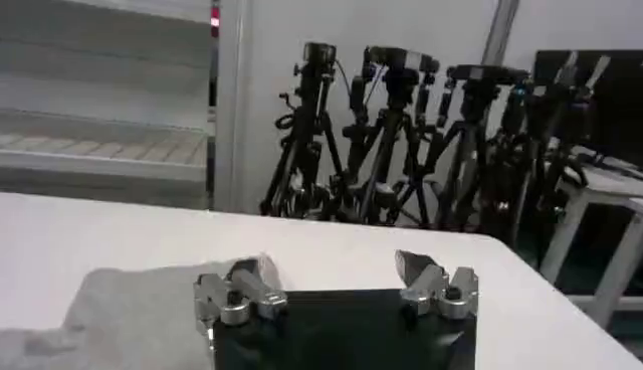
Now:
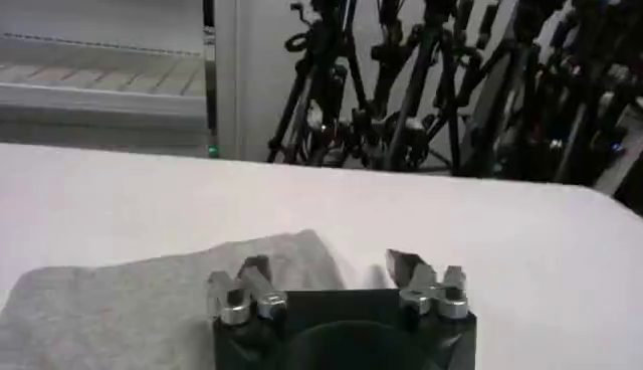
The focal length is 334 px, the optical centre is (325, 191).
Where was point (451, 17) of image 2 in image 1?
[408, 104]
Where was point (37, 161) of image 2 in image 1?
[87, 210]
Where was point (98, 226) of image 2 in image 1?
[130, 250]
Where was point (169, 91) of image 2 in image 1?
[177, 161]
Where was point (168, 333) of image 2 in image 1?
[172, 306]
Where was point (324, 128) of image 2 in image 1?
[303, 191]
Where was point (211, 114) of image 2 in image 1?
[210, 179]
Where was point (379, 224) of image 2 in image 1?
[318, 255]
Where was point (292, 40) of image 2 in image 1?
[281, 120]
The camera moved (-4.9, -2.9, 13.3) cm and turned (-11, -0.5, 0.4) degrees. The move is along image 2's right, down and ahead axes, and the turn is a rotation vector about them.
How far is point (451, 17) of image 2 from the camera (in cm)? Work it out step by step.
Same point in image 1: (408, 104)
Lens distortion: small
Corrected for the turn = (408, 104) rotated by (11, 0.5, -0.4) degrees = (416, 30)
Disparity in x = 416 - 451 = -35 px
Pixels from centre = 416 - 325 = 91 px
Depth = (focal length * move right - pixels from centre * move ahead) / disparity = (334 * (-4.9) - 91 * 13.3) / (-35) = (-1636.6 - 1210.3) / (-35) = -2846.9 / (-35) = 81.3 cm
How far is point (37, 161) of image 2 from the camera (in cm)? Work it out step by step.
Same point in image 1: (87, 210)
Lens distortion: small
Corrected for the turn = (87, 210) rotated by (11, 0.5, -0.4) degrees = (90, 147)
Disparity in x = 90 - 37 = 53 px
Pixels from centre = 90 - 325 = -235 px
Depth = (focal length * move right - pixels from centre * move ahead) / disparity = (334 * (-4.9) - (-235) * 13.3) / 53 = (-1636.6 - (-3125.5)) / 53 = 1488.9 / 53 = 28.1 cm
